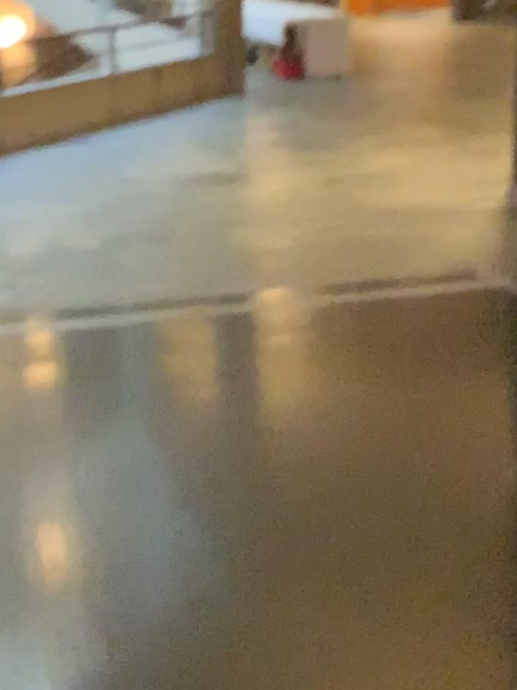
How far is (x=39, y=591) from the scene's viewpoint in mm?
3278

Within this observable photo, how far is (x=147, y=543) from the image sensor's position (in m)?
3.54

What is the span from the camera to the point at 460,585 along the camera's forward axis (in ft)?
10.5

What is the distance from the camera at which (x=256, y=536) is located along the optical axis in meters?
3.54

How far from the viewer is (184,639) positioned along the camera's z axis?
3.00m
